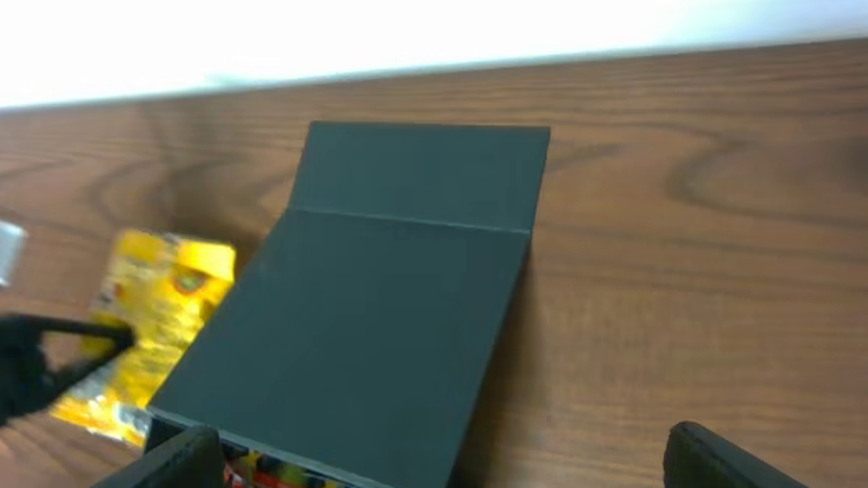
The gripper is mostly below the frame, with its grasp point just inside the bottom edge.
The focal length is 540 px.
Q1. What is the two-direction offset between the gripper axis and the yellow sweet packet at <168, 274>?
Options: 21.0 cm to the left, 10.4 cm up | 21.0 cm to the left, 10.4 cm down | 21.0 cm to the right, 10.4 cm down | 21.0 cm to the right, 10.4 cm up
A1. 21.0 cm to the left, 10.4 cm down

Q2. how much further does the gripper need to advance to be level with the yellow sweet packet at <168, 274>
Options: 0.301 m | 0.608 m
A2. 0.301 m

